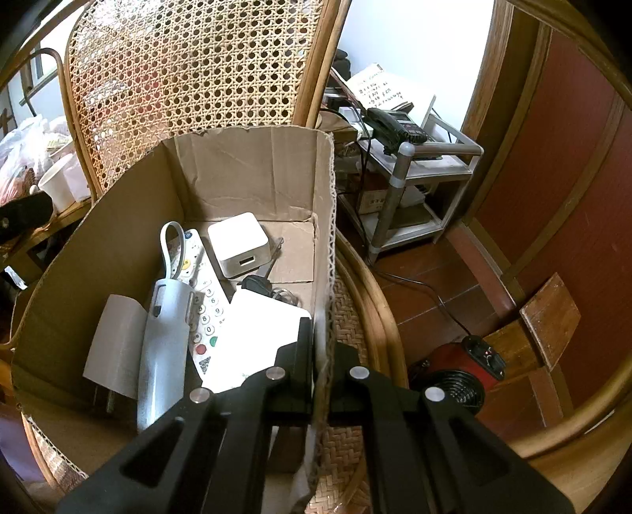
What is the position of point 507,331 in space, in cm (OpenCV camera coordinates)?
(50.1, 17.8, 46.6)

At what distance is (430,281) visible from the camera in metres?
0.769

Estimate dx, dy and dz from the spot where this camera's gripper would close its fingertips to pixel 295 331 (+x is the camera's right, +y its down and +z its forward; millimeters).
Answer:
(-13, 7, 20)

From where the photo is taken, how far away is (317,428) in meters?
0.064

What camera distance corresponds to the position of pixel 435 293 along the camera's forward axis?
74.3 centimetres

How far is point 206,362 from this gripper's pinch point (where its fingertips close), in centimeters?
8.0

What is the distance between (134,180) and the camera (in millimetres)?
149

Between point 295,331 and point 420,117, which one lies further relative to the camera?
point 420,117

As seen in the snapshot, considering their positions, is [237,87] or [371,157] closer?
[237,87]

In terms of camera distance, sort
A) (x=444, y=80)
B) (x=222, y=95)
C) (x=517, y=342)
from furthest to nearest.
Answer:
(x=444, y=80), (x=517, y=342), (x=222, y=95)

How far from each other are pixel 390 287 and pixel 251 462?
2.469 ft

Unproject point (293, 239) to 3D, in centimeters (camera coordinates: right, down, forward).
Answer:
(-2.0, -2.2, 23.4)

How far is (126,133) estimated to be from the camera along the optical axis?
0.692 ft

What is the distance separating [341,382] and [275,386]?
0.076 ft

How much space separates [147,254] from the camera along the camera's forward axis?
0.587 feet

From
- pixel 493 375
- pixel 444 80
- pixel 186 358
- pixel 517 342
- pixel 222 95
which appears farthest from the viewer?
pixel 444 80

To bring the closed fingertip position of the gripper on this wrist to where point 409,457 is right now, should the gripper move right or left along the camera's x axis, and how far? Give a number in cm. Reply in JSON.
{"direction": "right", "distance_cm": 2.3}

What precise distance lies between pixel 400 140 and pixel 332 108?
286mm

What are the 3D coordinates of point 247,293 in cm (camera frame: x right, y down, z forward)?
(-4.4, 2.0, 15.4)

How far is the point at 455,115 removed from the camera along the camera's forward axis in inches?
23.60

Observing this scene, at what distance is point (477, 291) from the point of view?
0.755 m

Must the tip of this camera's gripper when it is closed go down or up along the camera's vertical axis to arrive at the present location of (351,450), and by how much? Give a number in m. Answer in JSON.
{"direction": "down", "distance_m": 0.092}

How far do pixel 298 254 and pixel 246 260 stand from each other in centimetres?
5.0

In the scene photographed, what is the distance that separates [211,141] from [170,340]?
0.550 ft

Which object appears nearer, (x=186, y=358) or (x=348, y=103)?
(x=186, y=358)

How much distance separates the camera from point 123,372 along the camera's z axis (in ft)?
0.337

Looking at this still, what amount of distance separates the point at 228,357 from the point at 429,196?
3.016ft
